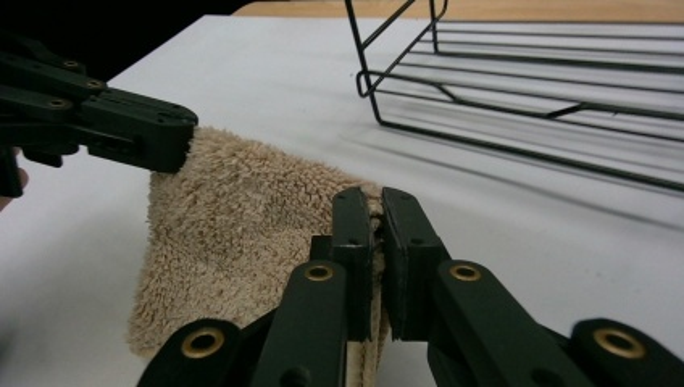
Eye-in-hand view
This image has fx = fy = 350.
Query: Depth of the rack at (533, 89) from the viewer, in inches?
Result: ~10.3 in.
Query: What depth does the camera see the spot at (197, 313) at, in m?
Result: ~0.132 m.
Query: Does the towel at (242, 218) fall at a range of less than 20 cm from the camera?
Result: Yes.
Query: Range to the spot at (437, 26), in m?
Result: ~0.363 m.
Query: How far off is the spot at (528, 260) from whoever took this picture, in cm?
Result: ~17.9 cm.
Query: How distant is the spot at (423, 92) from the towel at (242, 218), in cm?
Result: ~21.3 cm.
